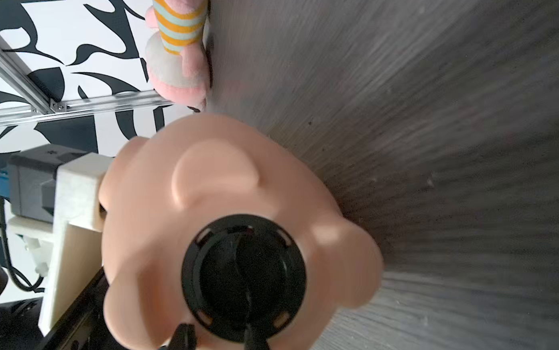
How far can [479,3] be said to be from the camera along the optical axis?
7.5 centimetres

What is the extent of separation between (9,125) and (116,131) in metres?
0.279

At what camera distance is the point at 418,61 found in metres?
0.092

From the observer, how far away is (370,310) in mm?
137

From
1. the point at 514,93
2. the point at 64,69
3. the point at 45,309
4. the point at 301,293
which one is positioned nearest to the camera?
the point at 514,93

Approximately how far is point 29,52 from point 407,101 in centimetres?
72.0

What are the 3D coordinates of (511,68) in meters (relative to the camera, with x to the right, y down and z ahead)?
(0.050, -0.022, 0.072)

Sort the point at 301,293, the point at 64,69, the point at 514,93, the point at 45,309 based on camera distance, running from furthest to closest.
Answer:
1. the point at 64,69
2. the point at 45,309
3. the point at 301,293
4. the point at 514,93

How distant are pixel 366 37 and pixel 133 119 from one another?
0.787 meters

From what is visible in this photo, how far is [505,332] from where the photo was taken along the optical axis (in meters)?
0.083

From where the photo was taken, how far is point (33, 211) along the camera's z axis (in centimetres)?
10.2

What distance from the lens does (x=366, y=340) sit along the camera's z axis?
0.470ft

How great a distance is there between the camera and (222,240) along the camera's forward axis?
87 mm

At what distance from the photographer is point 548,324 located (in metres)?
0.075

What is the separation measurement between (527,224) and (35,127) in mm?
930

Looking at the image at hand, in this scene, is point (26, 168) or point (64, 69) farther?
point (64, 69)

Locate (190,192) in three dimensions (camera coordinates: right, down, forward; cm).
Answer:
(-3.0, 0.5, 8.7)

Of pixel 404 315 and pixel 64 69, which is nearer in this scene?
pixel 404 315

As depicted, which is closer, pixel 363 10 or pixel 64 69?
pixel 363 10

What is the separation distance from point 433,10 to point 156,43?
37.5cm

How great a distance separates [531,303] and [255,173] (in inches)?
2.98

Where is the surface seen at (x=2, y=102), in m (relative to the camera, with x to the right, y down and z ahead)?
(-0.702, -0.175, 0.568)

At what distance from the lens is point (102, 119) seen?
70.4 centimetres
